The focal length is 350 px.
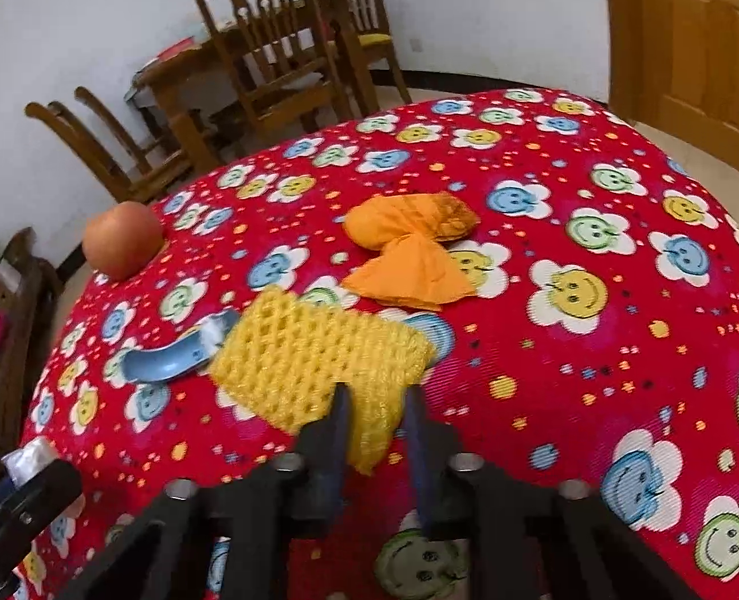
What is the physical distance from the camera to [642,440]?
8.8 cm

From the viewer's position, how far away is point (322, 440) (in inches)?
3.54

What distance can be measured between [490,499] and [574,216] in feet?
0.514

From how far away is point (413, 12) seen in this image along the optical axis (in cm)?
146.9

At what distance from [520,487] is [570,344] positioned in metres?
0.073

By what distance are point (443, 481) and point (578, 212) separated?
0.520ft

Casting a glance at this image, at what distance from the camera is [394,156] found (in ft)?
0.818

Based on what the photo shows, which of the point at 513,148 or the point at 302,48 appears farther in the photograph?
the point at 302,48

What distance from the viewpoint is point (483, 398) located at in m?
0.119

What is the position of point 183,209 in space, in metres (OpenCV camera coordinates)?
(-0.185, -0.089, 0.310)

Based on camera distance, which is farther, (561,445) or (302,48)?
(302,48)

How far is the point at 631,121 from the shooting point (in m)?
1.122

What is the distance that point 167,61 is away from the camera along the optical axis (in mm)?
724

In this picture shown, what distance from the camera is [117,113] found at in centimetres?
150.7

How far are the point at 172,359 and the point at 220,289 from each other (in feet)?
0.188

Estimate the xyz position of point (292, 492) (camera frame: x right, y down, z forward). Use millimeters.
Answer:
(-18, 44, 71)

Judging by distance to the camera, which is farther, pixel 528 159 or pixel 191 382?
pixel 528 159
